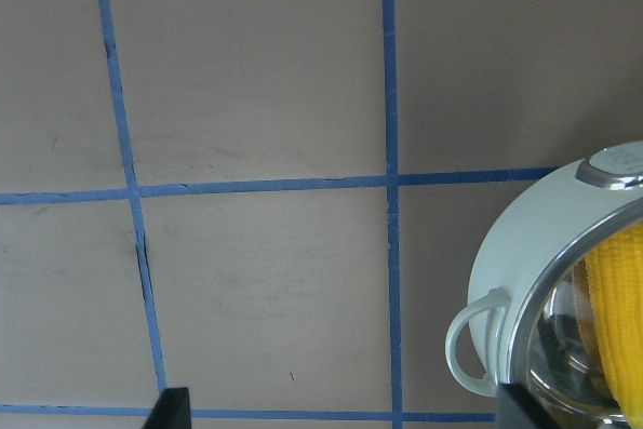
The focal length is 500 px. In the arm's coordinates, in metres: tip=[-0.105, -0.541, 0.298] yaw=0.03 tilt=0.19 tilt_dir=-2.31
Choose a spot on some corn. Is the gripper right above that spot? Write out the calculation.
Corn: at (615, 262)
Going straight down, the gripper lands at: (357, 203)
Offset right in the image ≈ 0.179 m
Offset up in the image ≈ -0.018 m
Image right, in the arm's axes = (cos(yaw), sin(yaw)) = (cos(0.03), sin(0.03)) = (1.000, 0.030)
Image up, in the arm's axes = (-sin(yaw), cos(yaw)) = (-0.030, 1.000)
Move = offset right × image right + offset up × image up = 0.179 × (1.000, 0.030) + (-0.018) × (-0.030, 1.000) = (0.180, -0.013) m
New position = tip + move = (-0.105, -0.541) + (0.180, -0.013) = (0.075, -0.554) m
Length of the move = √(0.180² + (-0.013)²) = 0.180 m
Lined up (within 0.02 m)? 0.180 ≥ 0.02, so no
